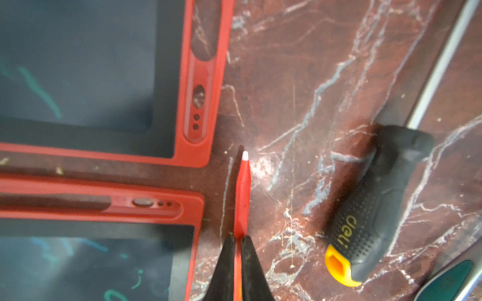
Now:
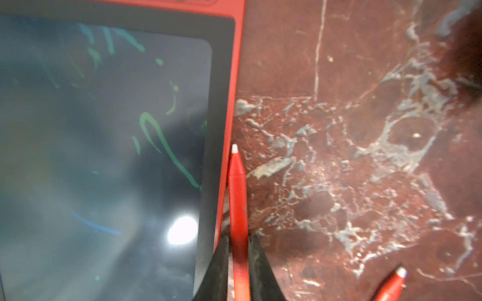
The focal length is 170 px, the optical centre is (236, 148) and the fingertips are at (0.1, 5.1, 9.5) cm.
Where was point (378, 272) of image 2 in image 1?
out of view
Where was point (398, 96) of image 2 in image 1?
[279, 248]
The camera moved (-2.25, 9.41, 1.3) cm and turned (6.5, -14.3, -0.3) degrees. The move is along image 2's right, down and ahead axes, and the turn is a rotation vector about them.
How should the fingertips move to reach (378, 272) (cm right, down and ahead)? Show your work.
Same point in image 1: out of view, so can't triangulate
Depth by eye: about 9.7 cm
Right of the camera: about 8.1 cm
Down from the camera: about 6.6 cm
From the fingertips = (right, down, depth) - fingertips = (8.1, 6.6, 9.7) - (0.1, 5.1, 9.5) = (8.0, 1.5, 0.2) cm
Is that point where the fingertips would close? no
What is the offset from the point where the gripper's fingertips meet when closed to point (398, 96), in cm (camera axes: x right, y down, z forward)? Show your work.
Same point in image 1: (279, 248)
Lens distortion: small
Corrected for the turn = (279, 248) rotated by (-6.5, 14.3, 0.3) degrees = (334, 290)
Shift in y = 290 - 96 = 194 px
Pixels from centre = 290 - 148 = 142 px
Depth = (focal length * move down - pixels from centre * move ahead) / shift = (170 * 9.41 - 142 * 1.3) / 194 = (1599.7 - 184.6) / 194 = 1415.1 / 194 = 7.3 cm
Right of the camera = (x - centre x) * depth / focal length = (398 - 236) * 7.3 / 170 = 7.0 cm
Down from the camera = (y - centre y) * depth / focal length = (96 - 148) * 7.3 / 170 = -2.2 cm
From the fingertips = (right, down, depth) - fingertips = (7.0, -2.2, 7.3) - (0.1, 5.1, 9.5) = (6.9, -7.3, -2.2) cm
Is that point where the fingertips would close? no
